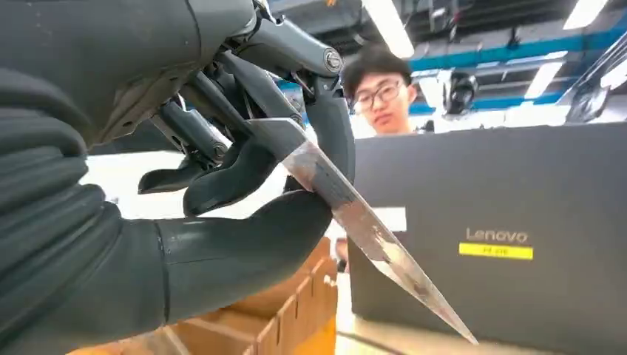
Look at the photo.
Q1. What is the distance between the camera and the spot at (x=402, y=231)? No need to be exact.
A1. The camera is 41 cm from the spot at (x=402, y=231).

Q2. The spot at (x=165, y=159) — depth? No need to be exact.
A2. Roughly 68 cm from the viewpoint.

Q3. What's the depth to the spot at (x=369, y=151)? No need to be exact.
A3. It's roughly 43 cm from the lens.

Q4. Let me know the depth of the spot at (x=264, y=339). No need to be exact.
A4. It's 22 cm away.

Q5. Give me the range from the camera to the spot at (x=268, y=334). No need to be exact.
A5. It's about 22 cm away.

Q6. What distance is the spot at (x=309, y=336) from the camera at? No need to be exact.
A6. I'd say 28 cm.

